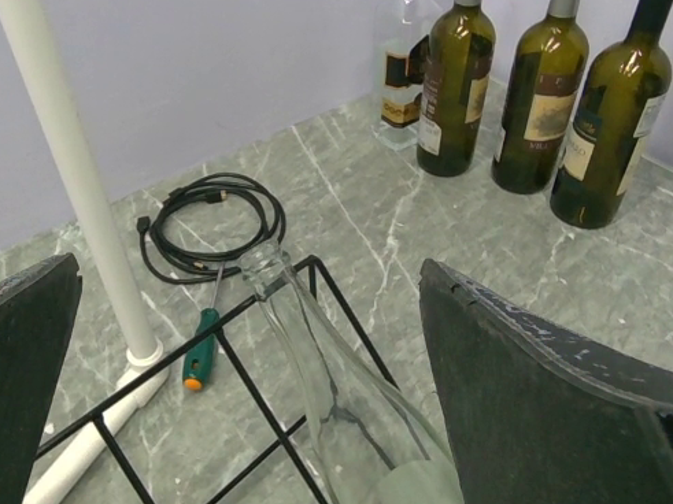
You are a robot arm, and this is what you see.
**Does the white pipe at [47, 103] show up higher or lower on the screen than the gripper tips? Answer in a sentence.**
In the image, the white pipe at [47, 103] appears higher than the gripper tips.

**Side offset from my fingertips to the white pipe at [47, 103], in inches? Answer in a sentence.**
Measured sideways from the fingers, the position of the white pipe at [47, 103] is 5.3in left.

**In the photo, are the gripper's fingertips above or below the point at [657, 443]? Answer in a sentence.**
The gripper's fingertips appear above the point at [657, 443] in the photo.

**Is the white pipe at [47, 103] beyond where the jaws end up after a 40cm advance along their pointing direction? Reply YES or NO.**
NO

